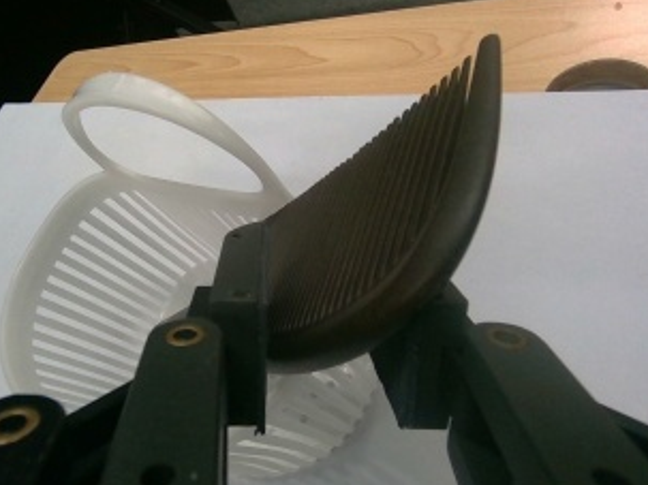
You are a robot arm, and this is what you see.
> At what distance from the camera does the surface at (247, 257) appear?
Around 4 inches.
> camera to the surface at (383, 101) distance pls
Around 11 inches.
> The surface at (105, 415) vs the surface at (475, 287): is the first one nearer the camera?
Yes.
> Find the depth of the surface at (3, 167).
Around 16 inches.
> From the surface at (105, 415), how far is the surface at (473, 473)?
Around 2 inches.
